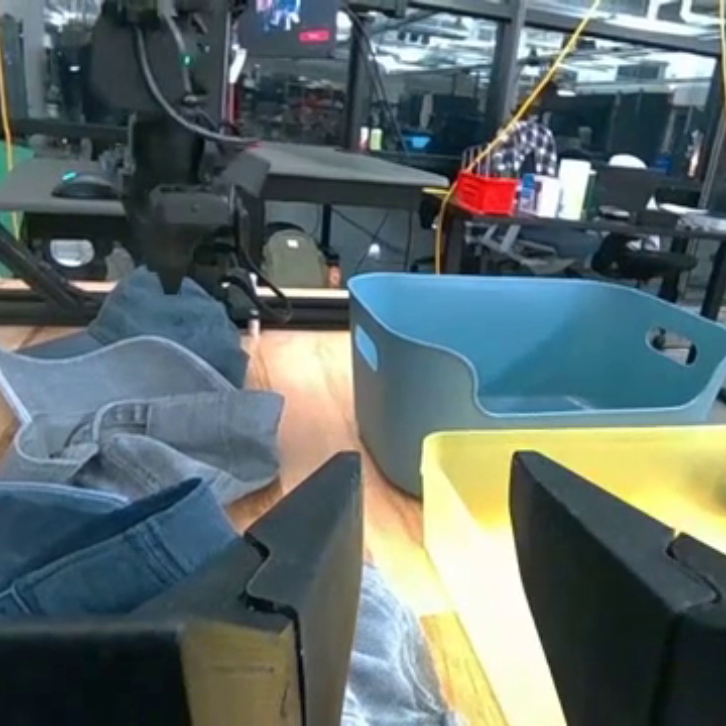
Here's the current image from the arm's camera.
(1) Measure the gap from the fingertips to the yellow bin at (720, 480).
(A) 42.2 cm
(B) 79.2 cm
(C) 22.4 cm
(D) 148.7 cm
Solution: A
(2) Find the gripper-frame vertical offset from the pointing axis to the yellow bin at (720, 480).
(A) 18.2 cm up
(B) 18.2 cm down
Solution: B
